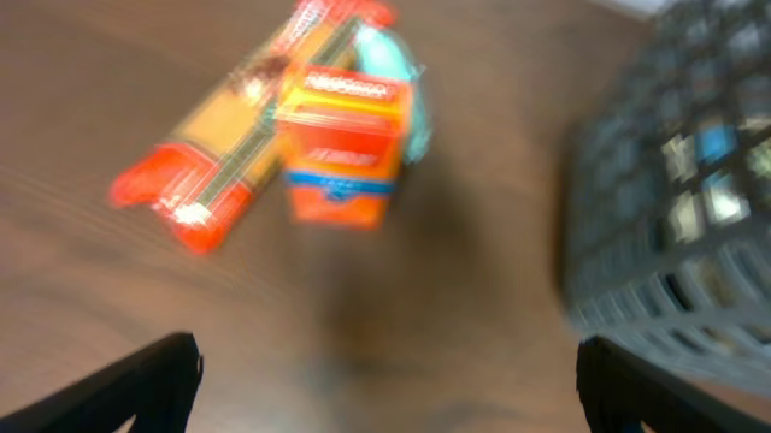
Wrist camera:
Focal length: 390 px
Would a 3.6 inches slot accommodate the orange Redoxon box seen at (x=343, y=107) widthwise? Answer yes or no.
yes
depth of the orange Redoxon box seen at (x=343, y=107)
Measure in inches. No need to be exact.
8 inches
